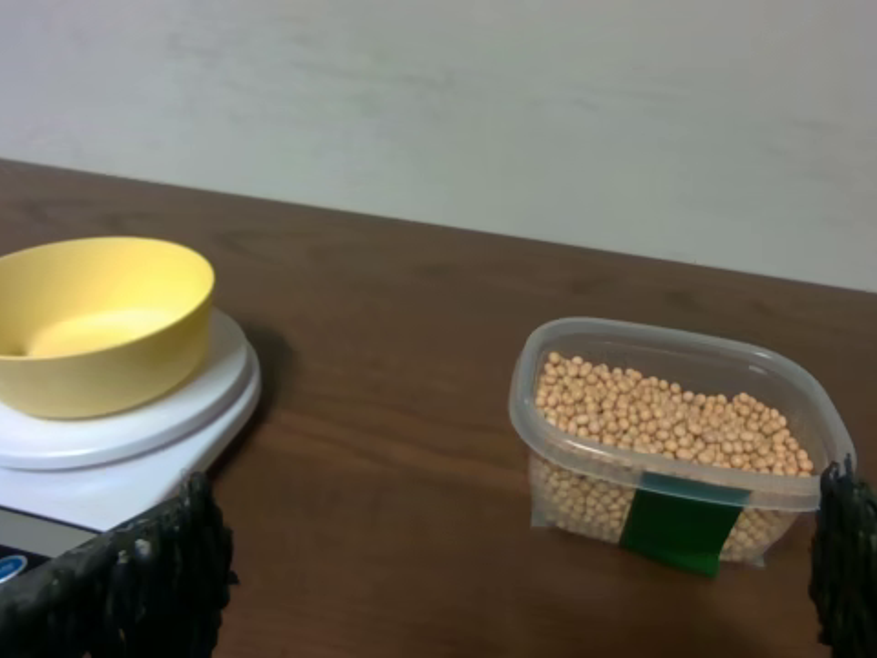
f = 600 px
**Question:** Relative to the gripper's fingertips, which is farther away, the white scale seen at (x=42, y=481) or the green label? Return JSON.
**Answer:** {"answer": "white scale"}

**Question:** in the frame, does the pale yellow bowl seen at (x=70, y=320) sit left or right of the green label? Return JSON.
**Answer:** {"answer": "left"}

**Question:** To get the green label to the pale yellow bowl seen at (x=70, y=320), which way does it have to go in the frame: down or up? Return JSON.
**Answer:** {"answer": "up"}

